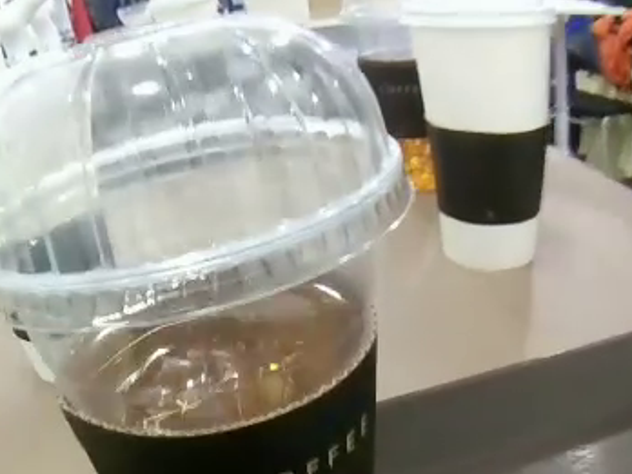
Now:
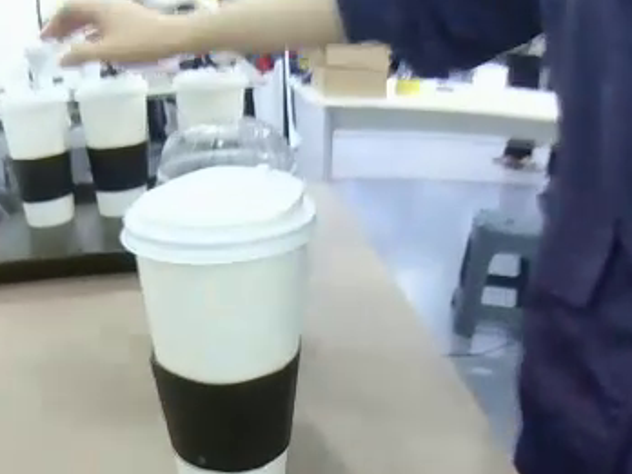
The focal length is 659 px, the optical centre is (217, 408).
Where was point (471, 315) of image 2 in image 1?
hidden
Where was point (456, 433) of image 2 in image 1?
[619, 206]
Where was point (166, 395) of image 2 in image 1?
[444, 163]
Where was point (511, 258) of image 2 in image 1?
hidden
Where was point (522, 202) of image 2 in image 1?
hidden
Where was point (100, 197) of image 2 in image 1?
hidden
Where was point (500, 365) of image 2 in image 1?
hidden
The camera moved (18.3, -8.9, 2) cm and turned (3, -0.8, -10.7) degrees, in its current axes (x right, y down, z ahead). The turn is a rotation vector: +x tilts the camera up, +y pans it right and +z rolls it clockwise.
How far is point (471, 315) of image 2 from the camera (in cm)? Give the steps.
In image 1: hidden, so can't triangulate
Estimated depth ≈ 224.5 cm
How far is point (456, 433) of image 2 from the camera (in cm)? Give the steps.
In image 1: (619, 206)
Lens distortion: too large to triangulate
Estimated depth ≈ 40.7 cm
